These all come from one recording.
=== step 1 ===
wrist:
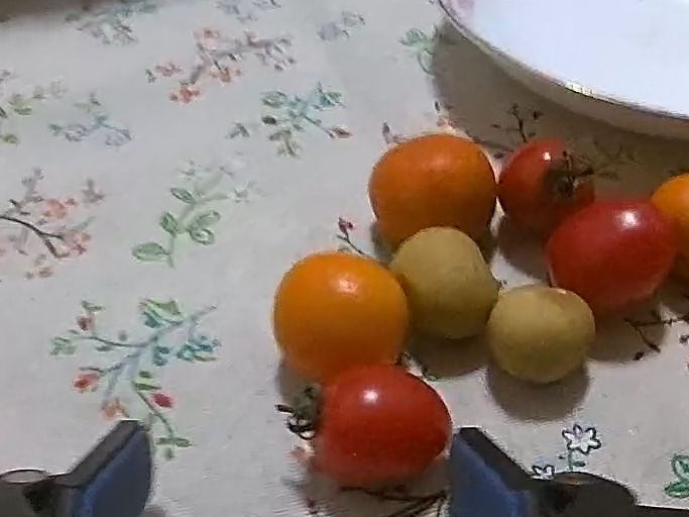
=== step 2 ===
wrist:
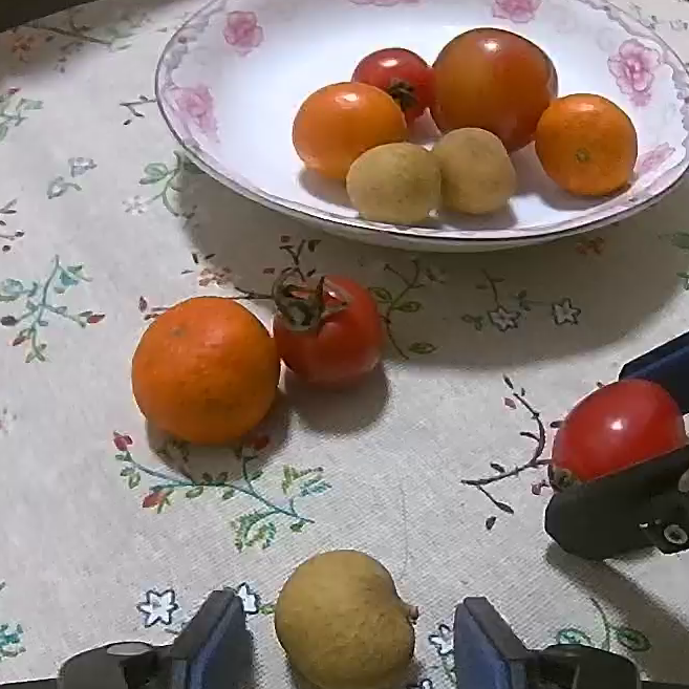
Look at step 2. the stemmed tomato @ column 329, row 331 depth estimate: 7.2 inches
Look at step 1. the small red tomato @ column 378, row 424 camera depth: 6.1 inches
